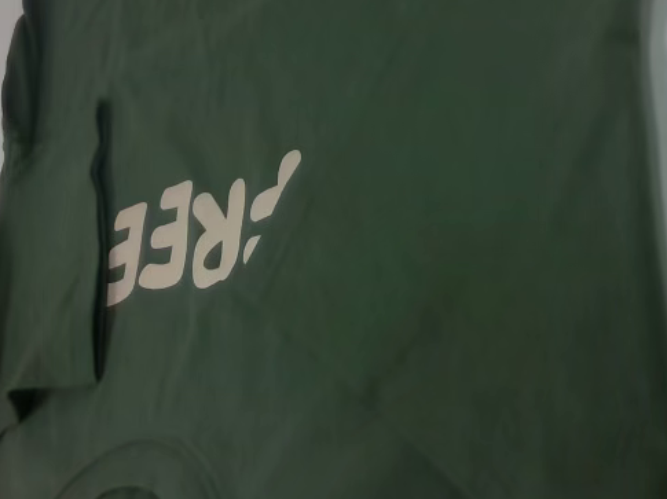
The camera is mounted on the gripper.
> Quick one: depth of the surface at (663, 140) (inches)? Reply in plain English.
The estimated depth of the surface at (663, 140) from the camera is 9.3 inches.
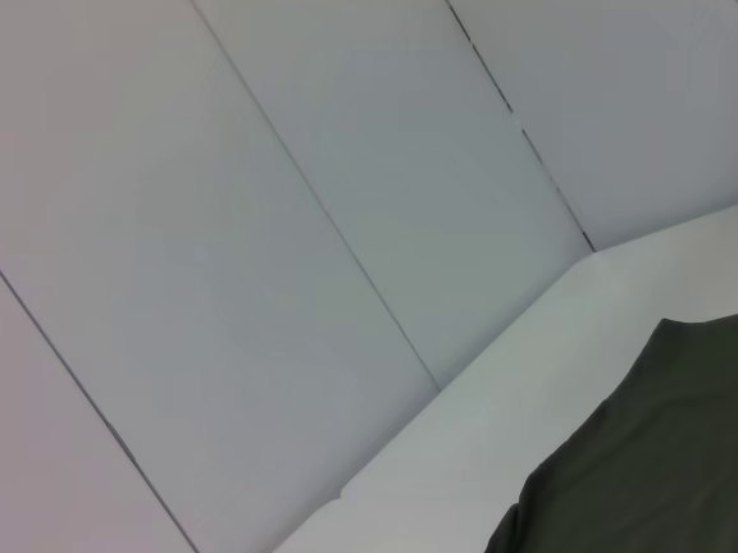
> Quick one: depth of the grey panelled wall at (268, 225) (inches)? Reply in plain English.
The estimated depth of the grey panelled wall at (268, 225) from the camera is 38.1 inches.
